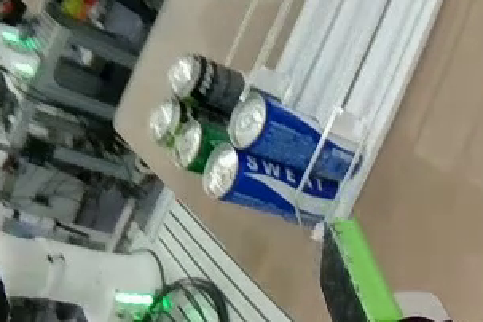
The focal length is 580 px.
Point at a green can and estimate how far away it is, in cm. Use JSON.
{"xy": [198, 136], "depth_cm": 58.6}
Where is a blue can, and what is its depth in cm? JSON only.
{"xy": [241, 179], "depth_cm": 51.3}
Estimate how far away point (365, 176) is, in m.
0.562
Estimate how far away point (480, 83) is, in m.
0.482
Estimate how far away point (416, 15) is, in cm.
56.8
